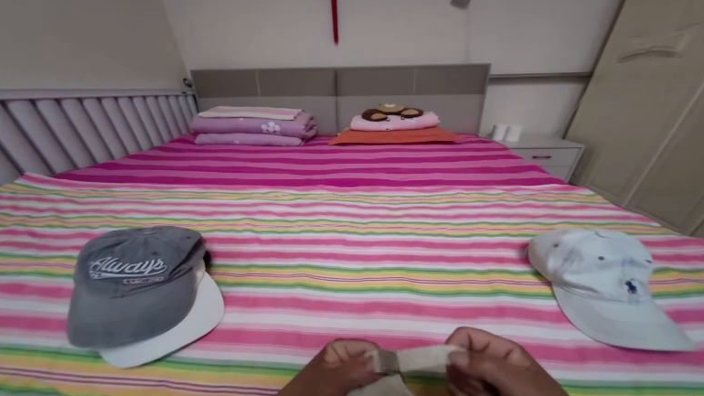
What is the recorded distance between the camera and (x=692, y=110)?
4.452 ft

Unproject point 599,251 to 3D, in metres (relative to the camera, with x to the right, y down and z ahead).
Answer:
(0.394, 0.113, 0.455)

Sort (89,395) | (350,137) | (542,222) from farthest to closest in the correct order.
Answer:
(350,137) > (542,222) > (89,395)

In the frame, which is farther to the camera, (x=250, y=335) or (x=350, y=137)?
(x=350, y=137)

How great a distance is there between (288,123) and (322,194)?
960 mm

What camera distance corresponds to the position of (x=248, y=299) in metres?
0.482

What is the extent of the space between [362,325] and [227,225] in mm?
484

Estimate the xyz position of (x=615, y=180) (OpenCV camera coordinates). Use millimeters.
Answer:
(1640, -137, 1804)

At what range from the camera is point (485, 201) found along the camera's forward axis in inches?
33.40

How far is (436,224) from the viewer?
71.8 cm

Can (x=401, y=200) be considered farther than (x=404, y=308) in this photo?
Yes

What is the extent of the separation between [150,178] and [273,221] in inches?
27.58

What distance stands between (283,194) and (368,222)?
1.114 feet

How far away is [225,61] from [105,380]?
232.2 cm

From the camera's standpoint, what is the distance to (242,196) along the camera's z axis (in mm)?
923

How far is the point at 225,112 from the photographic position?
5.494 feet

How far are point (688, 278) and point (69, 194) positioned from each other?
5.415 ft

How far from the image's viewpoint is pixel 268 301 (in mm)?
476

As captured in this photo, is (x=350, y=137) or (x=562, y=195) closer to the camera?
(x=562, y=195)

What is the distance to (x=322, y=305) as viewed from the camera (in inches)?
18.16

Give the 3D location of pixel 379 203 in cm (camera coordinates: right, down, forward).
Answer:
(8.3, 2.4, 85.8)

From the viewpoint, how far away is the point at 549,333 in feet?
1.373

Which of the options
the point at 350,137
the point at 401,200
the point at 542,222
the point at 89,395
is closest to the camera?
the point at 89,395
